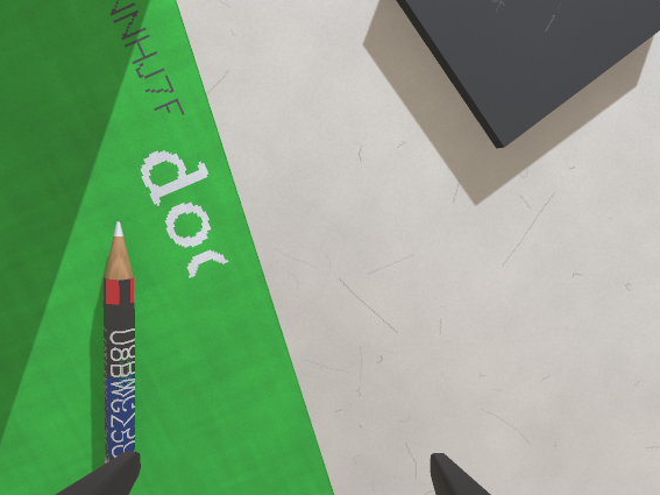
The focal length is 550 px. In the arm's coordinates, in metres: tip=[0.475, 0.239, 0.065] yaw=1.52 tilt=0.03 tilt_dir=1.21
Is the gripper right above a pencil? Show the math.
Pencil: at (119, 349)
Where the gripper would land: (294, 357)
Offset right in the picture ≈ -0.057 m
Offset up in the picture ≈ 0.006 m
Picture right, in the arm's axes = (cos(yaw), sin(yaw)) = (cos(1.52), sin(1.52)) = (0.051, 0.999)
Picture up, in the arm's axes = (-sin(yaw), cos(yaw)) = (-0.999, 0.051)
Move = offset right × picture right + offset up × picture up = -0.057 × (0.051, 0.999) + 0.006 × (-0.999, 0.051) = (-0.009, -0.057) m
Goal = tip + move = (0.475, 0.239) + (-0.009, -0.057) = (0.466, 0.182) m
Length of the move = √((-0.009)² + (-0.057)²) = 0.058 m
Lined up (within 0.02 m)? 0.058 ≥ 0.02, so no
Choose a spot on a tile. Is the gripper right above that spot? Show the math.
Tile: at (529, 51)
Where the gripper would land: (294, 357)
Offset right in the picture ≈ 0.072 m
Offset up in the picture ≈ 0.101 m
Picture right, in the arm's axes = (cos(yaw), sin(yaw)) = (cos(1.52), sin(1.52)) = (0.051, 0.999)
Picture up, in the arm's axes = (-sin(yaw), cos(yaw)) = (-0.999, 0.051)
Move = offset right × picture right + offset up × picture up = 0.072 × (0.051, 0.999) + 0.101 × (-0.999, 0.051) = (-0.097, 0.077) m
Goal = tip + move = (0.475, 0.239) + (-0.097, 0.077) = (0.378, 0.316) m
Length of the move = √((-0.097)² + 0.077²) = 0.124 m
Lined up (within 0.02 m)? 0.124 ≥ 0.02, so no
